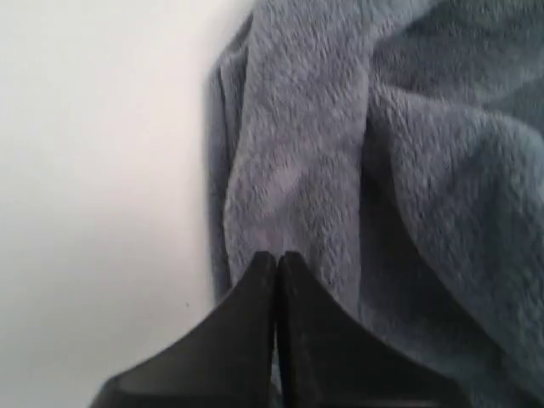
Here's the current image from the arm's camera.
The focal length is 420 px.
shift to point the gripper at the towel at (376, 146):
Right by 2 inches, then up by 1 inch.
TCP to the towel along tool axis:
3 inches.
